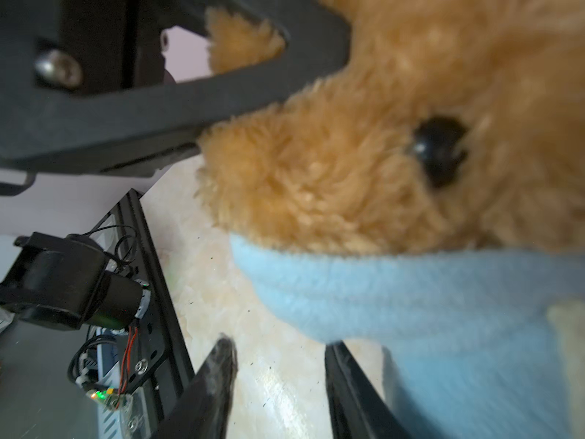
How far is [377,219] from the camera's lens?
0.052 metres

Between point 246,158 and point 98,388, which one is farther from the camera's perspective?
point 98,388

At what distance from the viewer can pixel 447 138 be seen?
0.051m

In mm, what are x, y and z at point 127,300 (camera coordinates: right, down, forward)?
(-216, 98, 312)

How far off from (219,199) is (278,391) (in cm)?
22.5

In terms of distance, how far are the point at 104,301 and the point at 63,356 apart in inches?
7.59

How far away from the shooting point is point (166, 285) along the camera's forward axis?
35.6cm

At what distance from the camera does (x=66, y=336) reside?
39.3cm

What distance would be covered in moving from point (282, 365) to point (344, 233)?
0.730 feet

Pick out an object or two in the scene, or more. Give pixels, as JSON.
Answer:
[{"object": "shirt", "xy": [391, 296]}]

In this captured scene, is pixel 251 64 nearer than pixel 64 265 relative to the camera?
Yes

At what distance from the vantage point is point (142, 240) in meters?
0.432

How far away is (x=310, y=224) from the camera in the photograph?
0.055m

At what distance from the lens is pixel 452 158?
0.050 metres

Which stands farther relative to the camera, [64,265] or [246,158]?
[64,265]

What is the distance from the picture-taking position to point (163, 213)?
44.7 cm

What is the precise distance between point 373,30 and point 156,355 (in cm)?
35.0

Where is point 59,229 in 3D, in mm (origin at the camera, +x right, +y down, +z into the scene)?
(-516, 20, 511)
